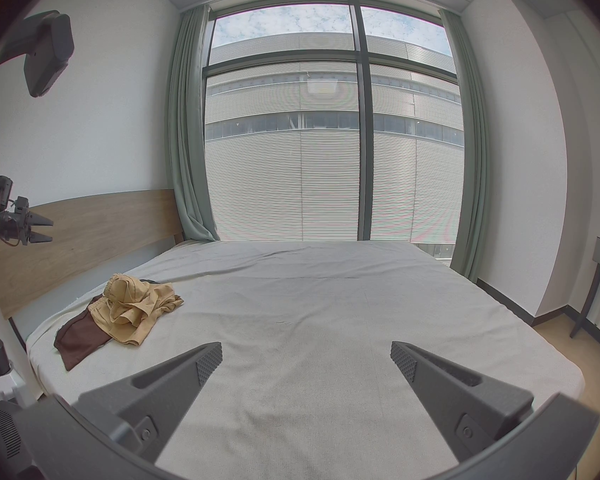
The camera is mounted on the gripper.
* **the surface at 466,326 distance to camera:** 39.1 cm
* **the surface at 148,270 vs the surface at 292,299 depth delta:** 24.0 cm
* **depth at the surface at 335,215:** 156.1 cm
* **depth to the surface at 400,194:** 137.9 cm
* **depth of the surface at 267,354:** 38.9 cm
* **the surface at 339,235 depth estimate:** 159.7 cm
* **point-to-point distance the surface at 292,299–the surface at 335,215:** 107.6 cm
